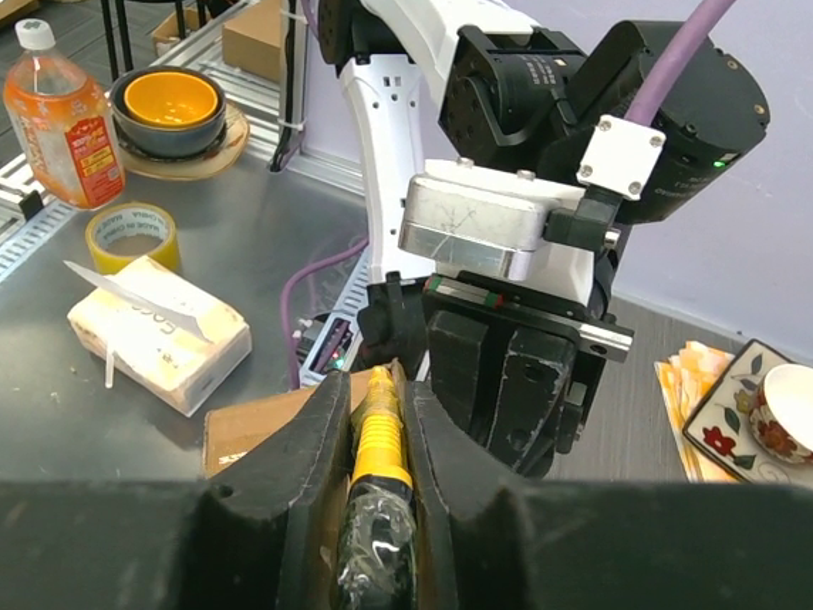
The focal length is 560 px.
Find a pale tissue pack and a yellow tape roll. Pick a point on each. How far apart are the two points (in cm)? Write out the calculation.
Pale tissue pack: pixel (176, 364), depth ≈ 49.6 cm
Yellow tape roll: pixel (125, 232), depth ≈ 64.9 cm
Difference across the image ≈ 18.7 cm
Depth difference = 64.9 − 49.6 = 15.3 cm
Total distance = √(difference across the image² + depth difference²) = √(18.7² + 15.3²) = 24.2 cm
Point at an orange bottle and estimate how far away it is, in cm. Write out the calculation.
Pixel: (57, 105)
Edges: (16, 131), (104, 96)
Size in pixels = √((104 − 16)² + (131 − 96)²) = 95 px
Real size ≈ 10.1 cm
Depth = focal length × real size / size in pixels = 560 × 10.1 / 95 = 59.5 cm
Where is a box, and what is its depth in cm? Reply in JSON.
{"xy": [252, 34], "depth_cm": 89.2}
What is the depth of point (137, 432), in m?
0.52
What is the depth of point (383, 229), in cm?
48.7
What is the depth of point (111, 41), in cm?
173.2
